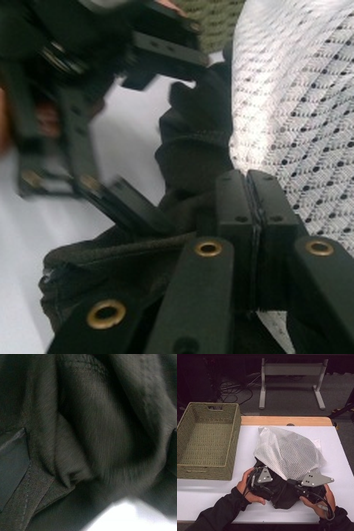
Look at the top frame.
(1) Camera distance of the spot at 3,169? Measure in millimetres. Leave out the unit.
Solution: 249
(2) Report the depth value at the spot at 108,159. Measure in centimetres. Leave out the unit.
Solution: 25.8
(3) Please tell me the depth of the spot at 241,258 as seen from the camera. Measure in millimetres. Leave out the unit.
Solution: 79
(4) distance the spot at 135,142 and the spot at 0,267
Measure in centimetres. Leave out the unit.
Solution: 12.8
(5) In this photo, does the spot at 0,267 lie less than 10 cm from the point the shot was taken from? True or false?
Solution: False.
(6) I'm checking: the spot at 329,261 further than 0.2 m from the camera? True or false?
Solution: False.
